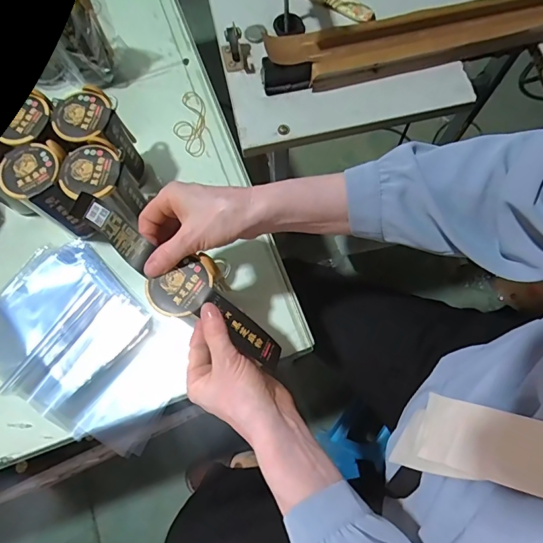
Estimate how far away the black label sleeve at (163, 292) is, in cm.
42.2
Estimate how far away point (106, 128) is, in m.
0.49
